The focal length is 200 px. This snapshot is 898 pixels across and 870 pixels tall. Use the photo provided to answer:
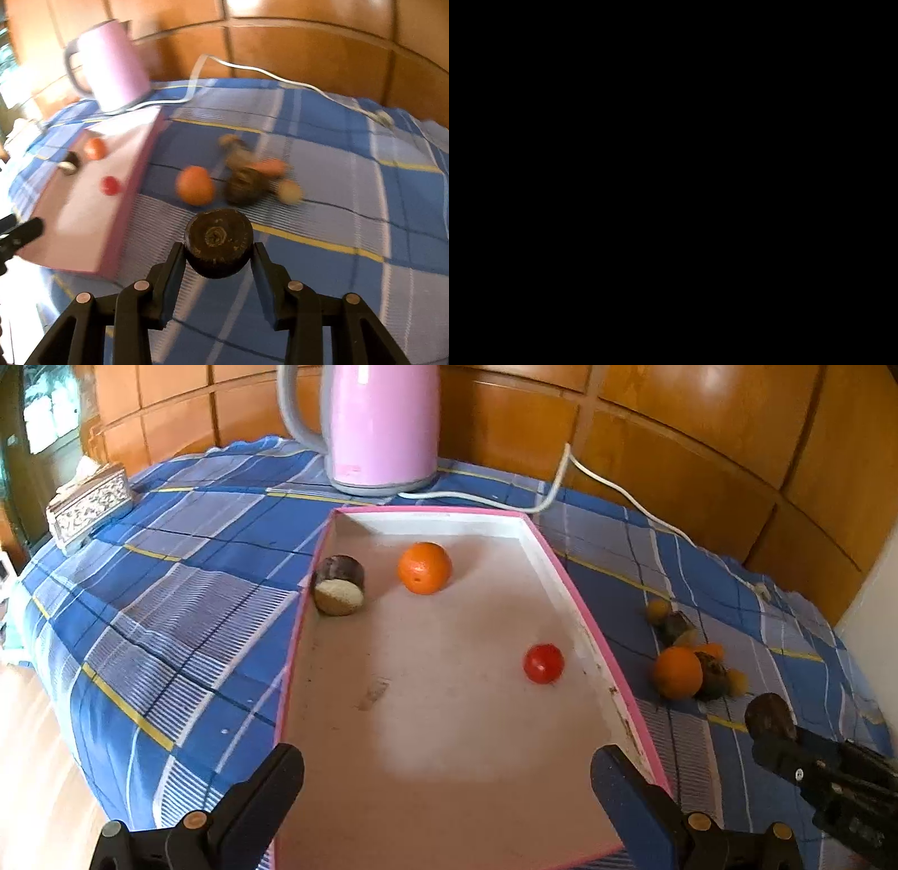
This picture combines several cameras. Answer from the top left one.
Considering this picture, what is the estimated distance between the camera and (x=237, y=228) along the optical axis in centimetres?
11.0

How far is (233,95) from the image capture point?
37.9cm

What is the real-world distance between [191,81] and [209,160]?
0.317 m

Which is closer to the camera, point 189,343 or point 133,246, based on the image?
point 189,343

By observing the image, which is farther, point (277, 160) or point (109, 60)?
point (109, 60)

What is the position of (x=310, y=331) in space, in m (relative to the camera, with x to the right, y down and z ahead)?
(0.028, 0.046, 0.046)

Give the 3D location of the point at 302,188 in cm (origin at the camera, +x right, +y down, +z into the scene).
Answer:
(8.6, 0.6, 21.0)

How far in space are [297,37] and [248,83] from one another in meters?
0.159

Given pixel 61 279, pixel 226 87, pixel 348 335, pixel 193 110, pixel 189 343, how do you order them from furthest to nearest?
pixel 226 87
pixel 193 110
pixel 61 279
pixel 189 343
pixel 348 335

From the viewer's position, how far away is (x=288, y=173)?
22.8 centimetres

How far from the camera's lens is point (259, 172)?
203 mm

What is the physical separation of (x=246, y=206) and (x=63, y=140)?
53.6 cm

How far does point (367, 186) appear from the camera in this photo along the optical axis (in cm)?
20.0

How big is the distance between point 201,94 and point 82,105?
0.560 metres

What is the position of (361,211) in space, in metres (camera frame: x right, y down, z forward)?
(0.149, 0.029, 0.179)

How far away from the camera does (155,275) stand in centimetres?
8.2

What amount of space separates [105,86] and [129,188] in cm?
33.1

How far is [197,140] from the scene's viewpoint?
11.29 inches

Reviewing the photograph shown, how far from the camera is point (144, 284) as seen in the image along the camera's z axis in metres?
0.071

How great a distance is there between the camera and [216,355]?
10.6 centimetres

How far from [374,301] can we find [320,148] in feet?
0.661

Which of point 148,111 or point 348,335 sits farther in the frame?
point 148,111

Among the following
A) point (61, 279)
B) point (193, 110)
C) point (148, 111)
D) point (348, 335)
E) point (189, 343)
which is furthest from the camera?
point (193, 110)
